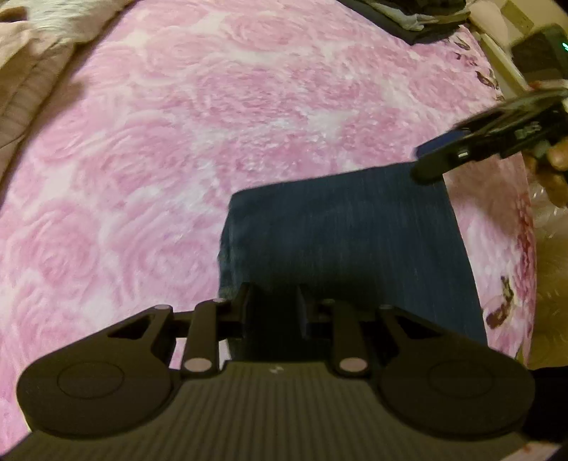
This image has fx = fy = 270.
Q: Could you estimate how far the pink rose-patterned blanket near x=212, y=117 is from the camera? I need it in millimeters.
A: Approximately 252 millimeters
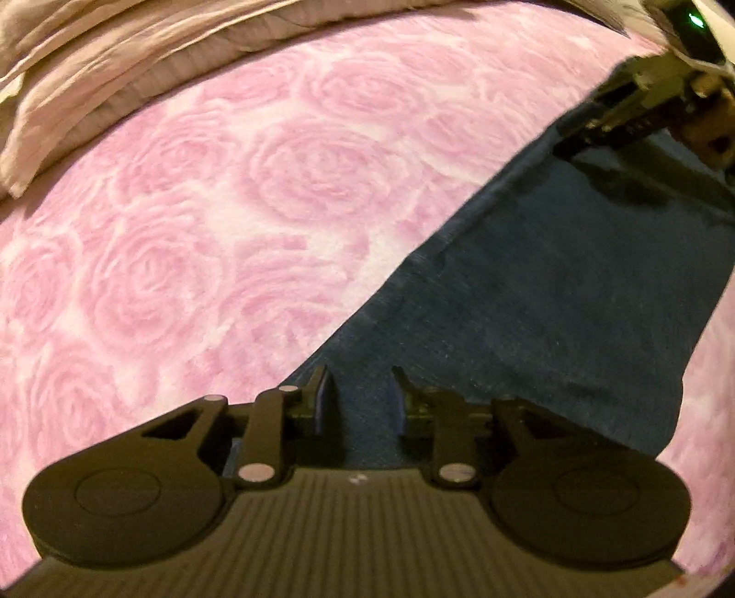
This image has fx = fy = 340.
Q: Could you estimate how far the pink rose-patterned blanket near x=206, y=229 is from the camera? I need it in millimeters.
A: Approximately 211 millimeters
